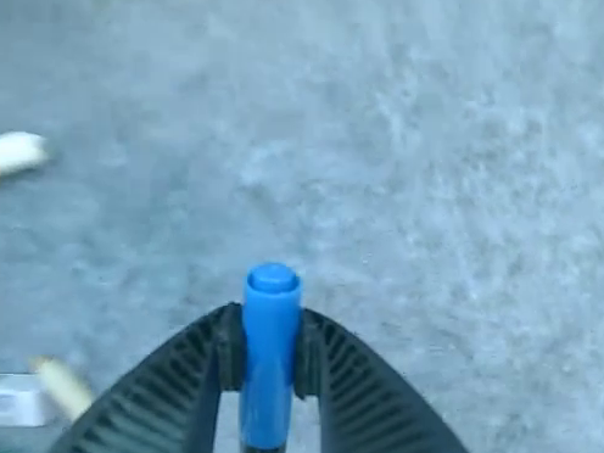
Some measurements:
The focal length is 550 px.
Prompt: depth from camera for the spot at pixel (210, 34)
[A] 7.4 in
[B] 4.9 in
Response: A

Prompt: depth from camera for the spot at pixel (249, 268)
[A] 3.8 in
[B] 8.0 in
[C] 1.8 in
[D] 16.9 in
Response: B

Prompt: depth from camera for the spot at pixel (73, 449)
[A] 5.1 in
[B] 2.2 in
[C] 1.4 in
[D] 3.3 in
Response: D

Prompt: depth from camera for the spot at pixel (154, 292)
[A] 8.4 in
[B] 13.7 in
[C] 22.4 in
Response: A

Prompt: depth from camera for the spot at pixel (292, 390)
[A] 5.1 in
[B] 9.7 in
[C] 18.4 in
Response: A

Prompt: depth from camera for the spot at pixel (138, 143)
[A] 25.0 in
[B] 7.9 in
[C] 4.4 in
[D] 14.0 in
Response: B

